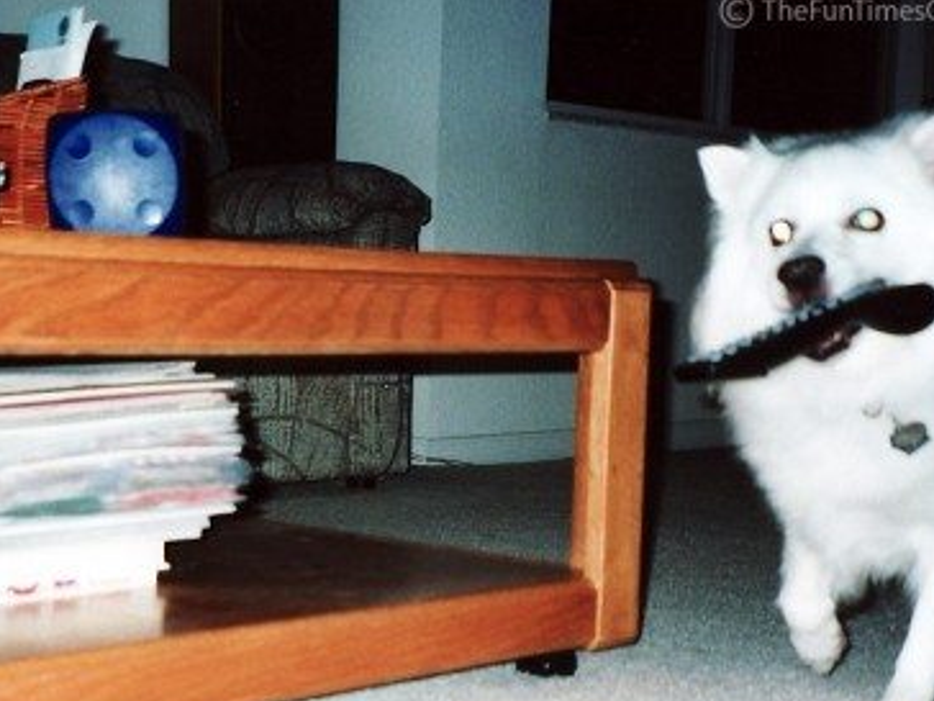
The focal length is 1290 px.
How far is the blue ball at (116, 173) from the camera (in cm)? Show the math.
Edge pixels: (45, 174), (185, 174)
Physical span ~ 15.1 cm
Span in the image = 185 - 45 = 140 px
Distance from the camera = focal length * physical span / span in the image = 1290 * 15.1 / 140 = 139.1 cm
